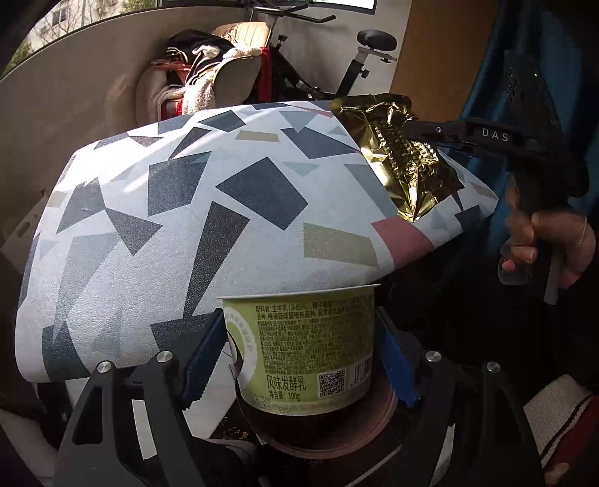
The distance between the lens and the spot at pixel (180, 147) is 37.5 cm.
The picture puts the spot at pixel (459, 125) at a depth of 12.2 cm.
The distance from the camera to the spot at pixel (298, 247) is 25.2 cm.
In camera coordinates, the spot at pixel (282, 193) has a depth of 30.8 cm.
In the comparison between the spot at pixel (426, 196) and the spot at pixel (424, 368), the closer to the camera is the spot at pixel (424, 368).
distance from the spot at pixel (426, 196) to the spot at pixel (424, 368) is roughly 15.1 cm
The estimated distance from the spot at pixel (180, 147) to the spot at pixel (298, 247) is 32.7 cm.
The picture puts the spot at pixel (237, 313) at a depth of 8.8 cm.
